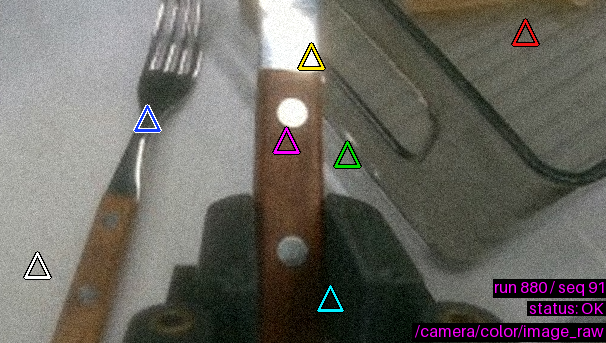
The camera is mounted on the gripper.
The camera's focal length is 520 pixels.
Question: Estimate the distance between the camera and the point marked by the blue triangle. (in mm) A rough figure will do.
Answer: 209

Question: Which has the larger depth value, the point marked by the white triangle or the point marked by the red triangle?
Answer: point marked by the red triangle

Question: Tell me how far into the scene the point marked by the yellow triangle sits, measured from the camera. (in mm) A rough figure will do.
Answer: 97

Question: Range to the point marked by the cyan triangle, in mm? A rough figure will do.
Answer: 84

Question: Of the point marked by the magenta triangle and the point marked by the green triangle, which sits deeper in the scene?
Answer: point marked by the green triangle

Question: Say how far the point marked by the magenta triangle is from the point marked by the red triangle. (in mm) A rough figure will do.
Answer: 186

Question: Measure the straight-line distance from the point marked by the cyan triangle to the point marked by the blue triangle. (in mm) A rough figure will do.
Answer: 148

